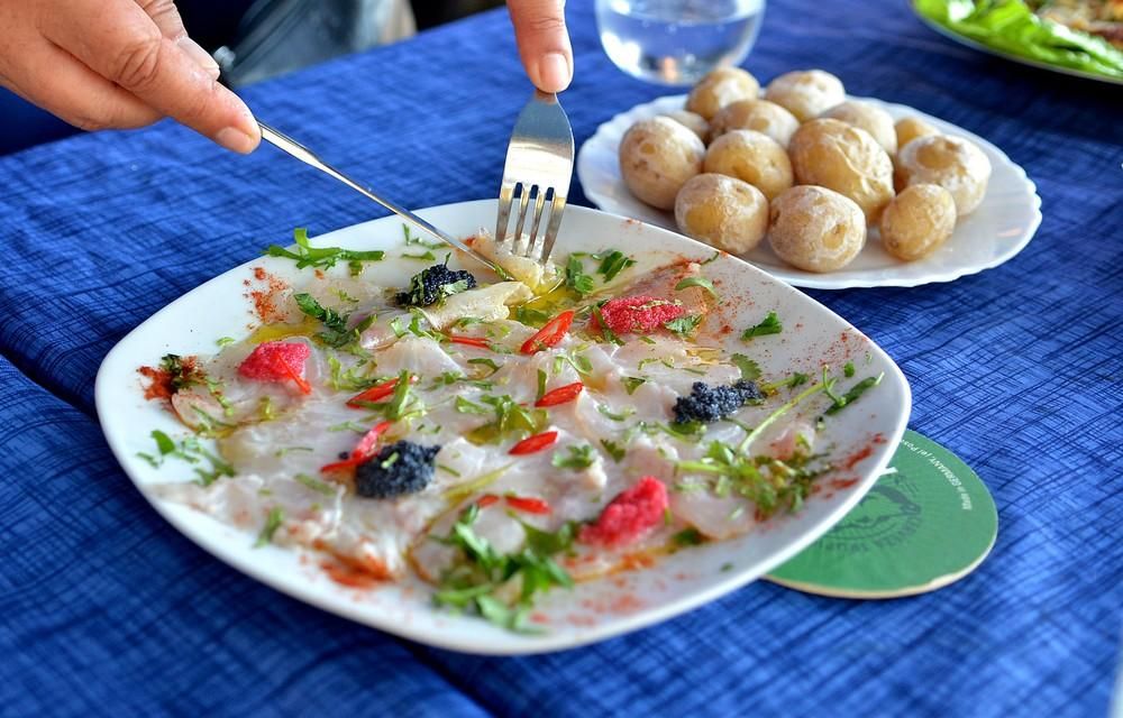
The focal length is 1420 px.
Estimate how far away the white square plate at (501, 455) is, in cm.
47.3
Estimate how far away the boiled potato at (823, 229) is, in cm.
58.6
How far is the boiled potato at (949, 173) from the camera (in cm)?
62.6
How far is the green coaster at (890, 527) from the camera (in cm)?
46.8
